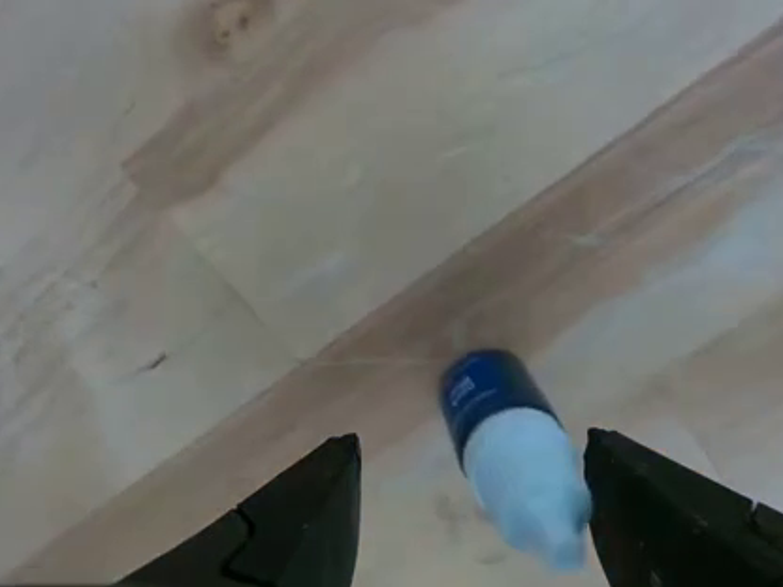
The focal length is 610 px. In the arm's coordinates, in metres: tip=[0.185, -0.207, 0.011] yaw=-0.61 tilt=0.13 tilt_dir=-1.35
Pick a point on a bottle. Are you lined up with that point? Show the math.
Bottle: pixel (516, 456)
Going straight down, the gripper lands at: (468, 447)
Gap right in the picture ≈ 0.007 m
Gap up in the picture ≈ 0.005 m
Picture right, in the arm's axes = (cos(yaw), sin(yaw)) = (cos(-0.61), sin(-0.61)) = (0.820, -0.573)
Picture up, in the arm's axes = (-sin(yaw), cos(yaw)) = (0.573, 0.820)
Move = gap right × picture right + gap up × picture up = 0.007 × (0.820, -0.573) + 0.005 × (0.573, 0.820) = (0.009, 0.000) m
Target = tip + move = (0.185, -0.207) + (0.009, 0.000) = (0.194, -0.207) m
Length of the move = √(0.009² + 0.000²) = 0.009 m
Lined up (within 0.02 m)? 0.009 < 0.02, so yes
